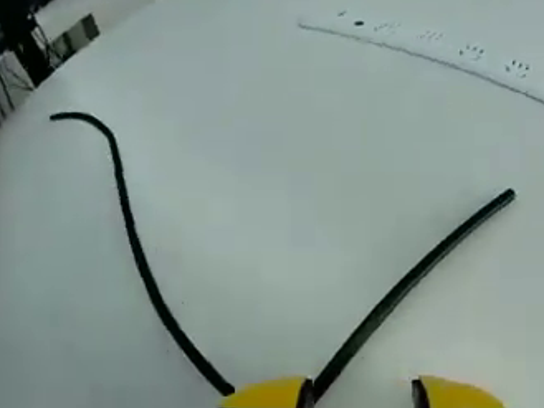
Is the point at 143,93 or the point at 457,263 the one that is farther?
the point at 143,93

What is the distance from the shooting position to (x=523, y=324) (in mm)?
118

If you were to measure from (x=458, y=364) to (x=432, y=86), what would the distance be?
193 millimetres

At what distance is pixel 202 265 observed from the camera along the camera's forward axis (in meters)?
0.19

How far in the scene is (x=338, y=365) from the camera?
0.440 ft

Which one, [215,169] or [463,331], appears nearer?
[463,331]

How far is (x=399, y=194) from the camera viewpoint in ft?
0.58

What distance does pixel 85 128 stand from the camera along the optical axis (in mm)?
334

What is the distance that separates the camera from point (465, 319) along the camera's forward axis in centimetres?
12.9

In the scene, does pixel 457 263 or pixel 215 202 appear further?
pixel 215 202

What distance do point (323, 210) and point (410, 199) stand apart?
4.7 cm

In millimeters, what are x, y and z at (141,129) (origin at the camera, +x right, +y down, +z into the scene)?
(-118, -65, 289)

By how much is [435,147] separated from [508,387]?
0.14 metres

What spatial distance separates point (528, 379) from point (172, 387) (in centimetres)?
16.5

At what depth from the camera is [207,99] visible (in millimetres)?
284

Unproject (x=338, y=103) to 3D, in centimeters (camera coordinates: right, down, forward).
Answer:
(4.4, -7.2, 23.7)

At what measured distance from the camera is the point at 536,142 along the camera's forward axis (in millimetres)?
173

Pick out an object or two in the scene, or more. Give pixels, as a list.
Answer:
- cable (402, 288)
